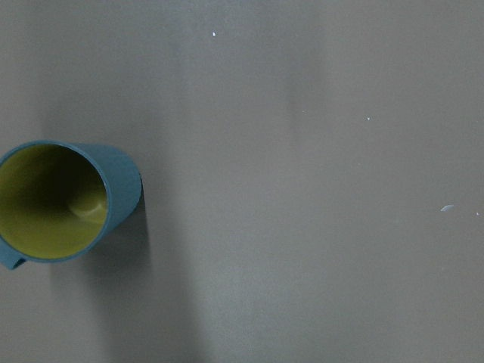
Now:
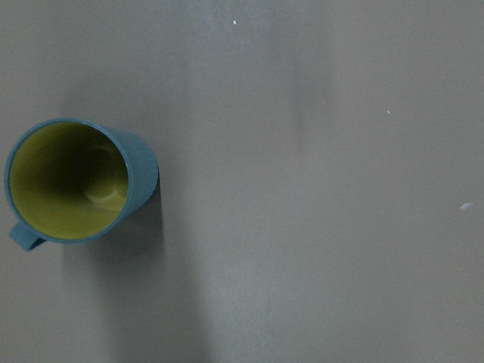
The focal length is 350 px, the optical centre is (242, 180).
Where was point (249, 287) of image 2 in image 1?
[236, 293]
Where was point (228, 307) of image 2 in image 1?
[215, 313]
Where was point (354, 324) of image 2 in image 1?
[340, 326]
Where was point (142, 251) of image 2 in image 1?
[129, 262]
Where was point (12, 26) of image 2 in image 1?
out of view
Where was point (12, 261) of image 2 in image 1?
[3, 277]
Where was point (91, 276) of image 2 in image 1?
[80, 289]
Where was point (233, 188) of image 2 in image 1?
[215, 197]
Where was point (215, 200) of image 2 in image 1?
[197, 209]
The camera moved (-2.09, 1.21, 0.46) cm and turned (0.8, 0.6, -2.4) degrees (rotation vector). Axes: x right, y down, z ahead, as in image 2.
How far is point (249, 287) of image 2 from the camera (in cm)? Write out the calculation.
Match in image 1: (236, 293)
Lens distortion: small
Without the rotation = (236, 293) rotated by (-0.8, -0.6, 2.4) degrees = (227, 298)
Shift in x = 227 - 249 = -22 px
Pixels from centre = 227 - 242 = -15 px
Depth = (focal length · move right - pixels from centre · move ahead) / shift = (350 · (-2.09) - (-15) · 0.46) / (-22) = (-731.5 - (-6.9)) / (-22) = -724.6 / (-22) = 32.9 cm
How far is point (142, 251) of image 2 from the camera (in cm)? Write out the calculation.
Match in image 1: (129, 262)
Lens distortion: small
Without the rotation = (129, 262) rotated by (-0.8, -0.6, 2.4) degrees = (121, 263)
Shift in x = 121 - 142 = -21 px
Pixels from centre = 121 - 242 = -121 px
Depth = (focal length · move right - pixels from centre · move ahead) / shift = (350 · (-2.09) - (-121) · 0.46) / (-21) = (-731.5 - (-55.66)) / (-21) = -675.84 / (-21) = 32.2 cm
